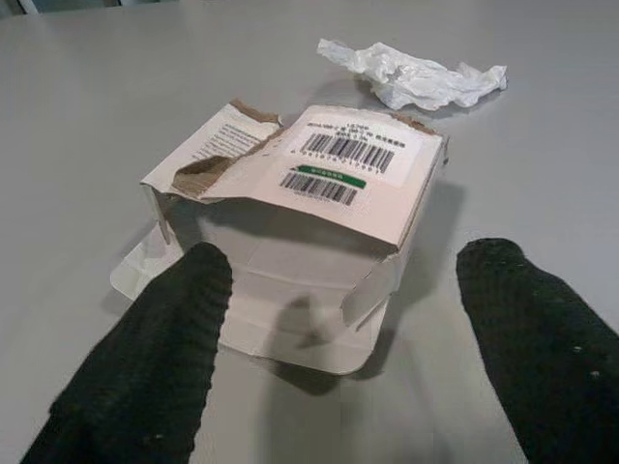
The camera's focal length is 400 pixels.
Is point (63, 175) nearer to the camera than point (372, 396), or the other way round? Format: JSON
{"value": "point (372, 396)"}
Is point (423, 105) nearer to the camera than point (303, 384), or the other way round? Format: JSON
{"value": "point (303, 384)"}
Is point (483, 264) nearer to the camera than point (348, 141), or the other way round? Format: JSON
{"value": "point (483, 264)"}
